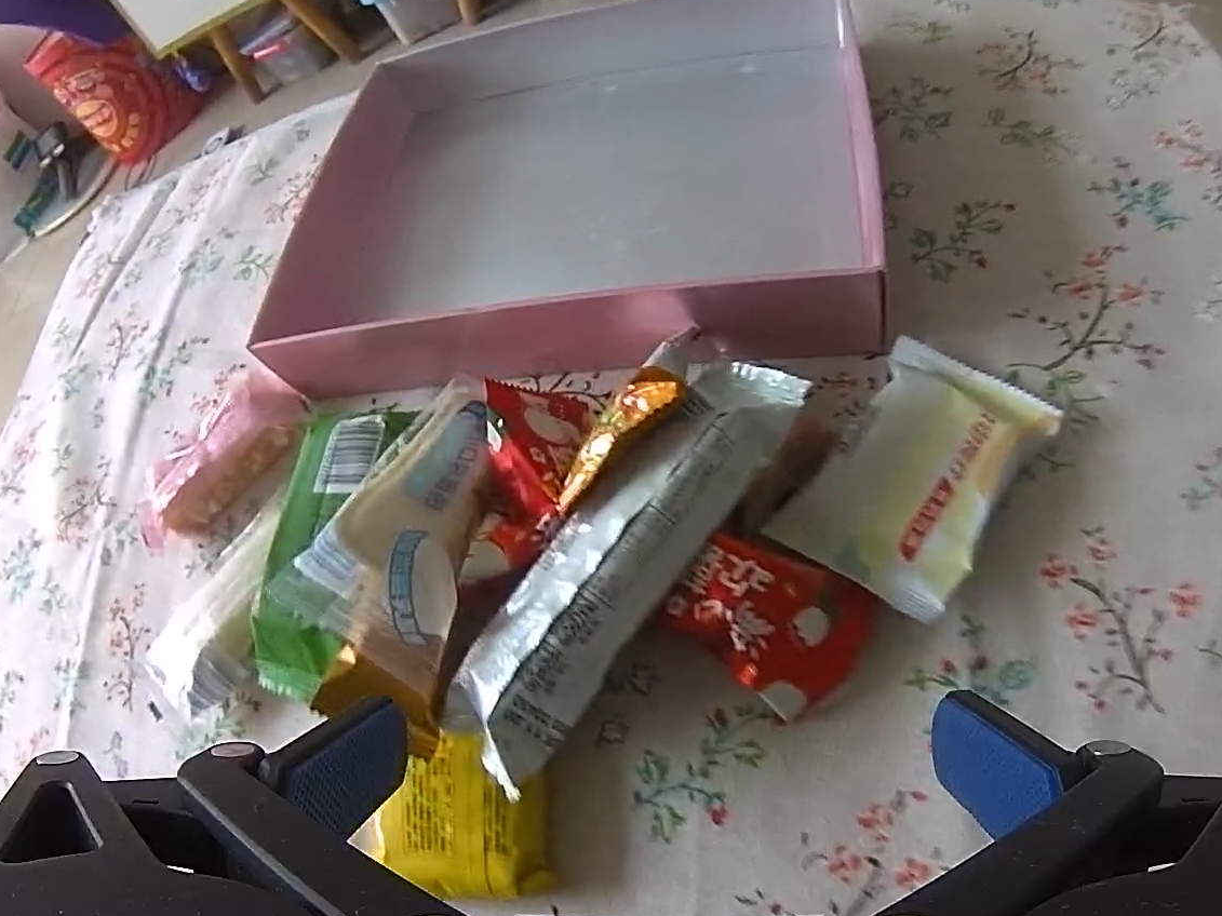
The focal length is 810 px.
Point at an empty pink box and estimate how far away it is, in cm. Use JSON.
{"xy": [585, 323], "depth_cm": 27.9}
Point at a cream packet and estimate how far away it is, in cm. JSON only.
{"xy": [941, 485], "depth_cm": 24.0}
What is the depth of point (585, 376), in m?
0.307
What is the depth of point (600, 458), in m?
0.228
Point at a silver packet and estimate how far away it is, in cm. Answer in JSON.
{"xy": [628, 571], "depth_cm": 21.8}
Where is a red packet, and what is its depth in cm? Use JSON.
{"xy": [768, 615], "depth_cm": 22.3}
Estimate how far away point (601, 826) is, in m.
0.234
